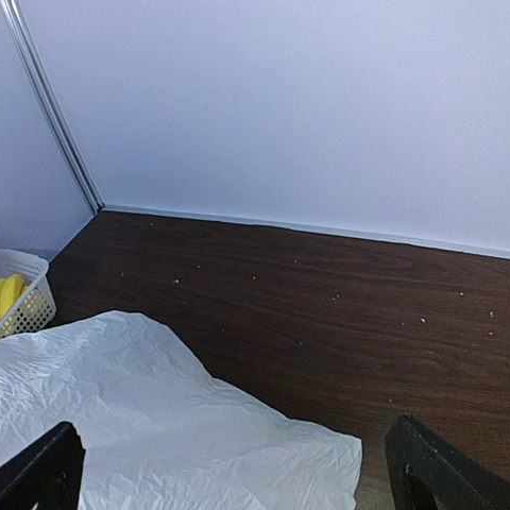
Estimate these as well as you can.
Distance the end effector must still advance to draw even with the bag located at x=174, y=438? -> about 9.9 cm
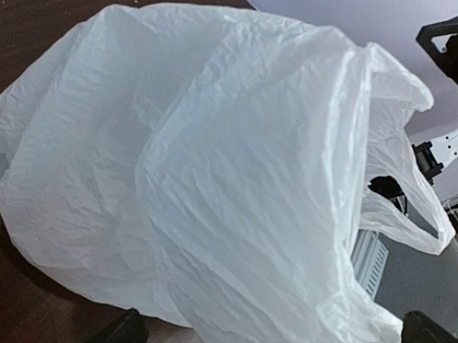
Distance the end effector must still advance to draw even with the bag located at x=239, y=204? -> about 2.8 cm
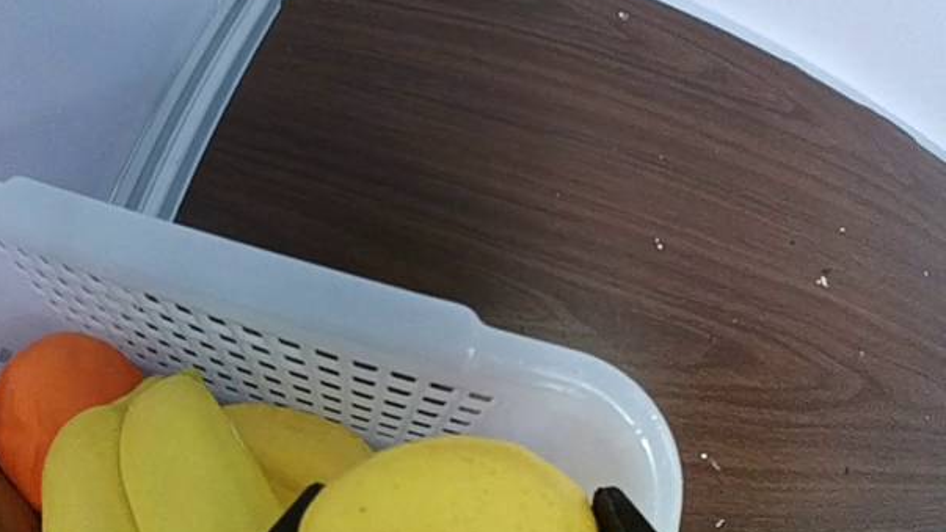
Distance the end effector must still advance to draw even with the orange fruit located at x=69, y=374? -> about 4.9 cm
